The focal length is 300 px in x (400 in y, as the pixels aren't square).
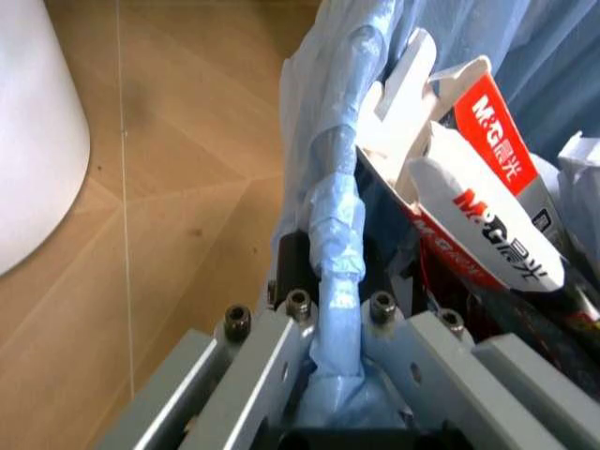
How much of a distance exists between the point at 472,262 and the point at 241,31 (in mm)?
702

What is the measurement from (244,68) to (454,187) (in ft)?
2.051

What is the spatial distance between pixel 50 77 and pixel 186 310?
10.89 inches

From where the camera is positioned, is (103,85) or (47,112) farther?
(103,85)

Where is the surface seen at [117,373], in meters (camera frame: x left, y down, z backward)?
(0.225, 0.137, -0.374)

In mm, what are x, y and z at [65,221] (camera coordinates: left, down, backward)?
(338, -5, -435)

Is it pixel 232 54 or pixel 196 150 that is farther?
pixel 232 54

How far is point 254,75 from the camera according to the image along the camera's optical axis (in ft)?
2.089

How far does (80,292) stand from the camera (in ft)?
1.316

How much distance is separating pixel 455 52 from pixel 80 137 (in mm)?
511

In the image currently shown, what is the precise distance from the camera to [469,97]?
0.106 metres

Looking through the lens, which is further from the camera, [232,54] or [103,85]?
[232,54]

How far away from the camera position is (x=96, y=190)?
0.463 metres

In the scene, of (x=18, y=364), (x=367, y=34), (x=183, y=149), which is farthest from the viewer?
(x=183, y=149)

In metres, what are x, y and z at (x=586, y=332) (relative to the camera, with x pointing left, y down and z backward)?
(-0.091, 0.025, -0.095)

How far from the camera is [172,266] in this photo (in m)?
0.441

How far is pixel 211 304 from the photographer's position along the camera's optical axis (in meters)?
0.431

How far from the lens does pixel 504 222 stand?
0.282ft

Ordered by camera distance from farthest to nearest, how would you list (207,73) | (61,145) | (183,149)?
(207,73) > (183,149) > (61,145)

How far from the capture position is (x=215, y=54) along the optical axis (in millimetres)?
638

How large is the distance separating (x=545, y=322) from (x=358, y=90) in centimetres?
8.5

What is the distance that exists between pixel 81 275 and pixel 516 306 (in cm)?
48.4

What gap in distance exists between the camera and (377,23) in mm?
97
